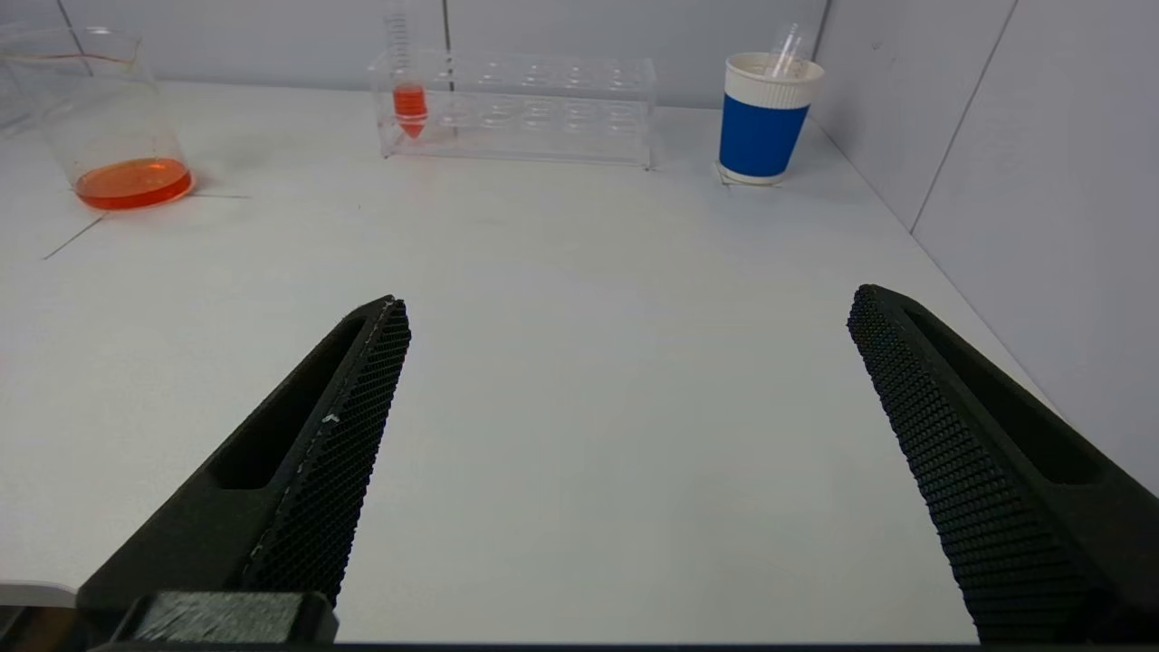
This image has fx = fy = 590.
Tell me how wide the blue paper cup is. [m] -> ~0.063 meters
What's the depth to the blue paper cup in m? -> ~0.454 meters
